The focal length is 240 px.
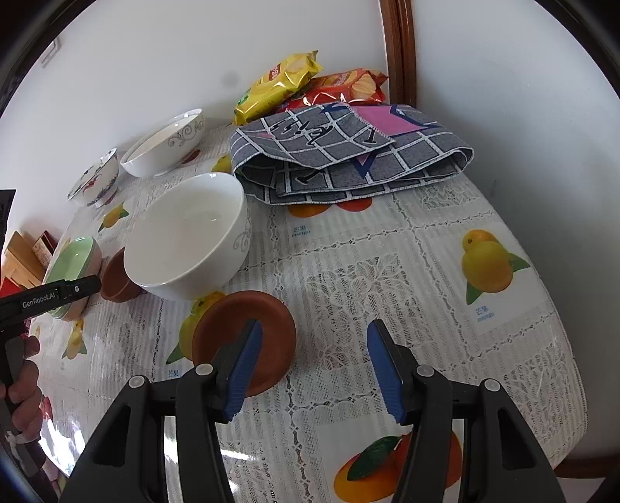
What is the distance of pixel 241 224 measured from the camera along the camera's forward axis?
0.16 meters

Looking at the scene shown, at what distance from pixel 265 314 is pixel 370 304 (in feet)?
0.24

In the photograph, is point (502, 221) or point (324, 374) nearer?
point (324, 374)

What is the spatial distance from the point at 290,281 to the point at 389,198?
12.7 centimetres

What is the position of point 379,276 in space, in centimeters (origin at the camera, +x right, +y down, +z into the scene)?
(4.9, 0.9, 17.9)

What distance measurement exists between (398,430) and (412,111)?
354mm

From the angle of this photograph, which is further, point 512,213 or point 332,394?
point 512,213

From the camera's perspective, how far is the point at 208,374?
72mm

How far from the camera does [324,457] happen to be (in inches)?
4.44

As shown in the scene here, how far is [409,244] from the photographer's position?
0.19 m

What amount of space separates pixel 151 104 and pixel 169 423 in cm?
62.0

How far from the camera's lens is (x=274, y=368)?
12.6 cm

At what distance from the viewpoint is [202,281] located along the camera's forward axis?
15.1 centimetres

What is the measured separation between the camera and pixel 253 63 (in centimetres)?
37.0

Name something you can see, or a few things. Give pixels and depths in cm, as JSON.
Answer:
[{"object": "white bowl", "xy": [186, 240], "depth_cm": 21.6}, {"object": "folded checked cloth", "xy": [349, 155], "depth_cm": 22.8}]

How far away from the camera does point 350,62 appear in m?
0.40

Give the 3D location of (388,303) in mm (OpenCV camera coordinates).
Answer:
(53, 28, 166)

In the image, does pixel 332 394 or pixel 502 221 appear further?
pixel 502 221
